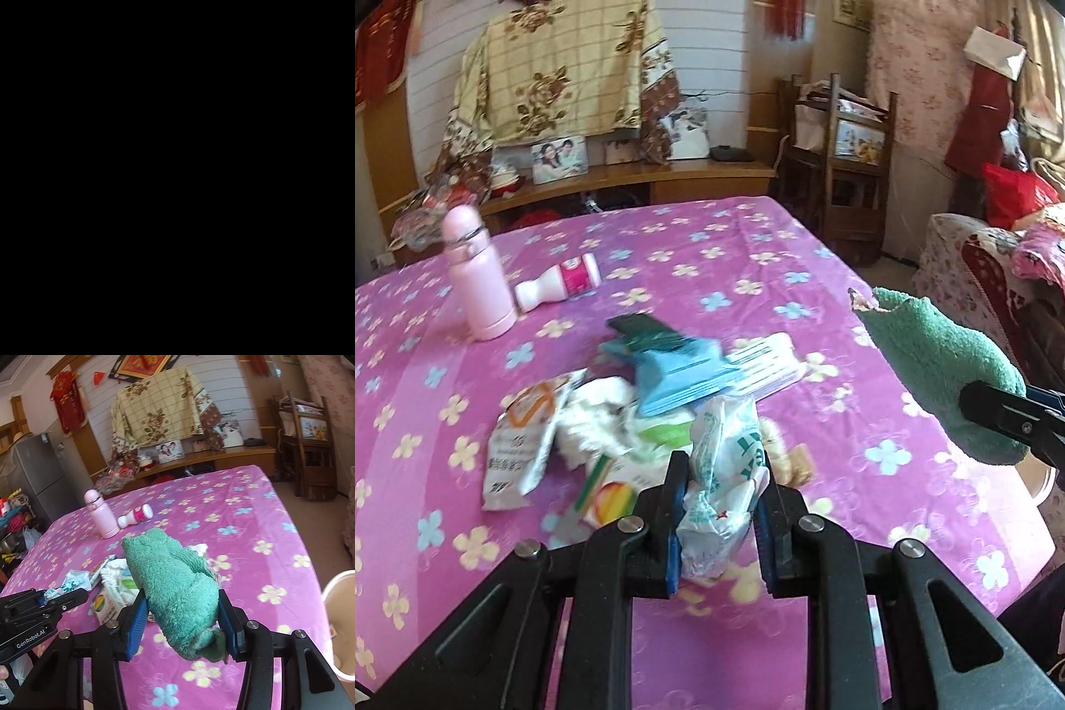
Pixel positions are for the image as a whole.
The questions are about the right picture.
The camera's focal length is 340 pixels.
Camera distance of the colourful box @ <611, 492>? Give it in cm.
around 19.1 cm

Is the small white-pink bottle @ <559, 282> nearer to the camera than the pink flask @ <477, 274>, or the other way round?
the pink flask

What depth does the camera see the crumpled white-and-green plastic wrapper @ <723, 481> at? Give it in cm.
around 9.9 cm

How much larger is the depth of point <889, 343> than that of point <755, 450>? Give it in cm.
around 2.8 cm

